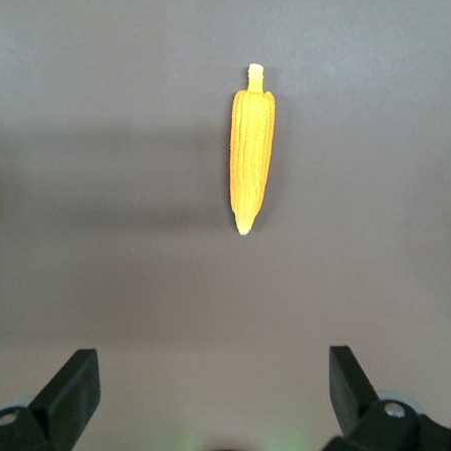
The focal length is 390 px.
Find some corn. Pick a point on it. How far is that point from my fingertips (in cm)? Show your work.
Where the fingertips would meet: at (215, 352), depth ≈ 16.4 cm
Corn: at (253, 105), depth ≈ 45.0 cm
Ahead = object depth − fingertip depth = 45.0 − 16.4 = 28.6 cm
Right of the fingertips ≈ 2.5 cm
Down from the fingertips ≈ -17.8 cm
Distance = √(ahead² + right² + down²) = √(28.6² + 2.5² + (-17.8)²) = 33.8 cm
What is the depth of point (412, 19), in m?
0.451
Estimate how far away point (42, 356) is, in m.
0.608
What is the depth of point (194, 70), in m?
0.477
